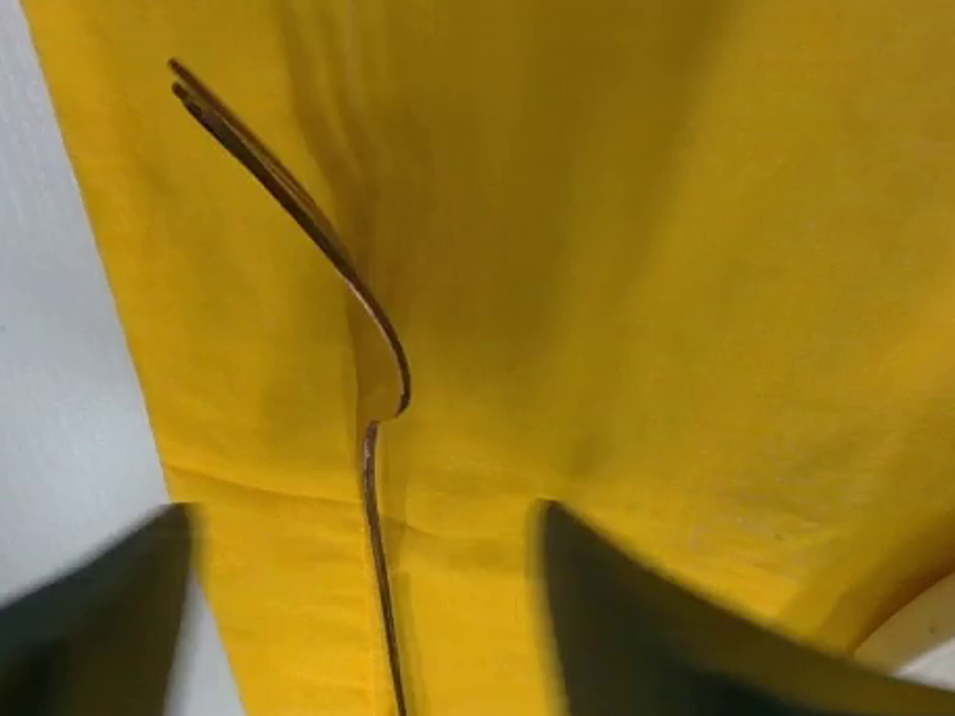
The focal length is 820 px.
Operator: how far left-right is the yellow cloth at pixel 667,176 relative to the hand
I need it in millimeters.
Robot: Right by 39 mm
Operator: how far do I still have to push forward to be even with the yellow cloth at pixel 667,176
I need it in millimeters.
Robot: 12 mm
